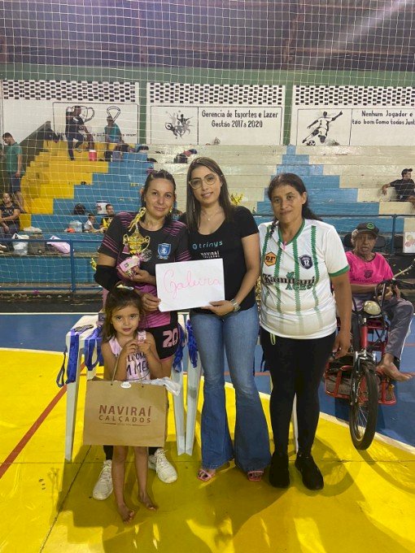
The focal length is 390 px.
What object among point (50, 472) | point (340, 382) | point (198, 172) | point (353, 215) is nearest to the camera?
point (198, 172)

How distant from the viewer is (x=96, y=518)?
1.93 meters

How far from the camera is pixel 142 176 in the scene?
27.7 ft

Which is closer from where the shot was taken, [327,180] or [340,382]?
[340,382]

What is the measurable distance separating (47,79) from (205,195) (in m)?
8.57

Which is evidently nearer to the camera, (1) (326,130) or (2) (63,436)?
(2) (63,436)

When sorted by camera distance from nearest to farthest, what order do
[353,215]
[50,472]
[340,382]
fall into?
[50,472] → [340,382] → [353,215]

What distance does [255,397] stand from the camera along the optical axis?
6.77 ft

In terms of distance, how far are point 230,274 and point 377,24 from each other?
992 cm

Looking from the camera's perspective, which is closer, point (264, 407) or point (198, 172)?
point (198, 172)

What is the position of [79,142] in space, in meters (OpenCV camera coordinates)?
(-2.87, -2.99, 8.70)

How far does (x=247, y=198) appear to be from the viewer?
28.8 ft

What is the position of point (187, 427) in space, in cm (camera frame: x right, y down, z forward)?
(-13, 96, 247)

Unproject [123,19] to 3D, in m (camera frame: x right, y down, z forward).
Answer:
(-1.73, -5.26, 7.96)

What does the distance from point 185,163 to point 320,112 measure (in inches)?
136

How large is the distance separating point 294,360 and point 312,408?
0.29 metres

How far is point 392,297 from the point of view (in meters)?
3.05

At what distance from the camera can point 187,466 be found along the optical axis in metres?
2.33

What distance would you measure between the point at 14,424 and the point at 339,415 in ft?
7.76

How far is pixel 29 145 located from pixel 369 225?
818 centimetres

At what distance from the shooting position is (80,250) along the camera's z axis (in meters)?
7.89

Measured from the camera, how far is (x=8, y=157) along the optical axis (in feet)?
27.7

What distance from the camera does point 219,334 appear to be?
6.63 feet
